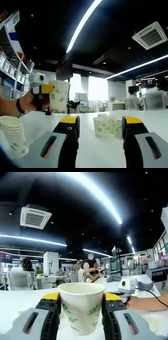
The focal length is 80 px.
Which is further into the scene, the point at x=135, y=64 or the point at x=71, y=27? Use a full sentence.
Given the point at x=135, y=64 and the point at x=71, y=27, the farther one from the lens is the point at x=135, y=64.
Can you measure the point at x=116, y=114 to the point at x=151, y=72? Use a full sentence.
The distance of the point at x=116, y=114 from the point at x=151, y=72 is about 5.62 meters.
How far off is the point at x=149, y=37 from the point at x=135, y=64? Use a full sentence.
The point at x=149, y=37 lies at a distance from the point at x=135, y=64 of about 2.51 meters.
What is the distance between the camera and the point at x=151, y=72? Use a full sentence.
The point at x=151, y=72 lies at roughly 3.94 meters from the camera.
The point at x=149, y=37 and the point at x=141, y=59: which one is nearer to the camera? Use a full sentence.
Between the point at x=149, y=37 and the point at x=141, y=59, the one closer to the camera is the point at x=149, y=37.
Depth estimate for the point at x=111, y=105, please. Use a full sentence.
The camera depth at the point at x=111, y=105 is 3.69 meters.
